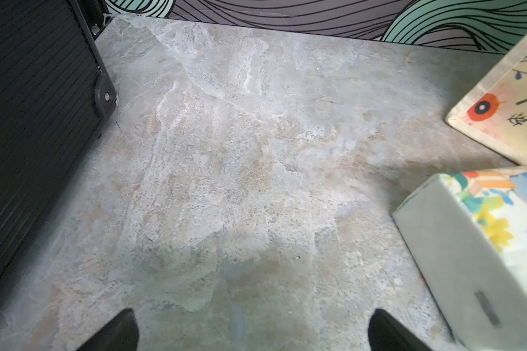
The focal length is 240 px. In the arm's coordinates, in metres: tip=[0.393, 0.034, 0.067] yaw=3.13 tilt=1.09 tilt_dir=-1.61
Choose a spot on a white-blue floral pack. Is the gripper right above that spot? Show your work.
White-blue floral pack: at (501, 231)
Going straight down, the gripper lands at: (248, 332)
Offset right in the image ≈ 0.135 m
Offset up in the image ≈ 0.039 m
Image right, in the arm's axes = (cos(yaw), sin(yaw)) = (cos(3.13), sin(3.13)) = (-1.000, 0.012)
Image up, in the arm's axes = (-sin(yaw), cos(yaw)) = (-0.012, -1.000)
Move = offset right * image right + offset up * image up = 0.135 * (-1.000, 0.012) + 0.039 * (-0.012, -1.000) = (-0.135, -0.037) m
New position = tip + move = (0.393, 0.034) + (-0.135, -0.037) = (0.258, -0.003) m
Distance to move = sqrt((-0.135)^2 + (-0.037)^2) = 0.140 m
Lined up (within 0.02 m)? 0.140 >= 0.02, so no
